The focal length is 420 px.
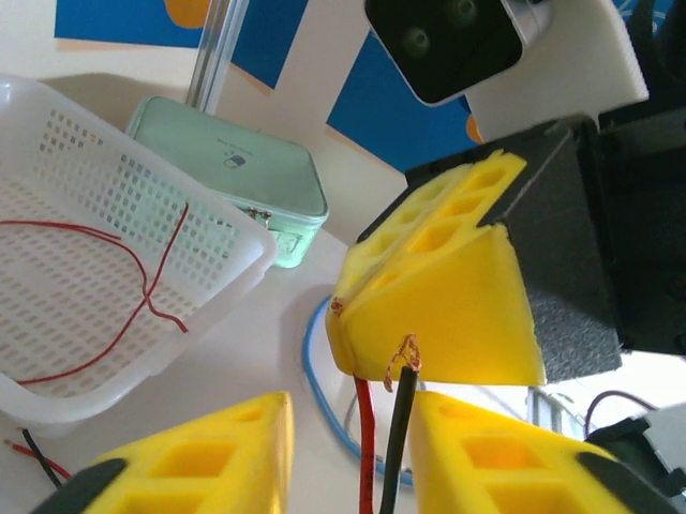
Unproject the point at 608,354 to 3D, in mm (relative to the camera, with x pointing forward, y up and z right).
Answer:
(99, -23, 63)

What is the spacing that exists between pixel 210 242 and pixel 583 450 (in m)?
0.415

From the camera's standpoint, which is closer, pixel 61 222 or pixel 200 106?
pixel 61 222

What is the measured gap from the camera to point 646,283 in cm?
10.9

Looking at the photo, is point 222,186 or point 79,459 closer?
point 79,459

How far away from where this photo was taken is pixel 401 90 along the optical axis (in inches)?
25.53

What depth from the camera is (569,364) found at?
90 mm

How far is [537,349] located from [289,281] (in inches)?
19.07

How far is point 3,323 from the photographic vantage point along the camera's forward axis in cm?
33.9

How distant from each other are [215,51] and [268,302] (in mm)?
474

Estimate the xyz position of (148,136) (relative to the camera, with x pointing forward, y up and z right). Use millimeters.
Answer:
(498, 143, -232)

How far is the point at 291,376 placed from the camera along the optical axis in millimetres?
438

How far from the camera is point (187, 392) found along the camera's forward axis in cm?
37.2

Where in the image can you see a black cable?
(394,439)

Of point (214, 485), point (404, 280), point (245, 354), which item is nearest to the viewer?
point (214, 485)

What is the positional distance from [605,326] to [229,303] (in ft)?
0.912

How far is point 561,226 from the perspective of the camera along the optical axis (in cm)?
9.1

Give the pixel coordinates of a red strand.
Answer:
(108,237)

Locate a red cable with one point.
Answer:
[367,450]

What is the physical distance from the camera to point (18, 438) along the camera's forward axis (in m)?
0.290
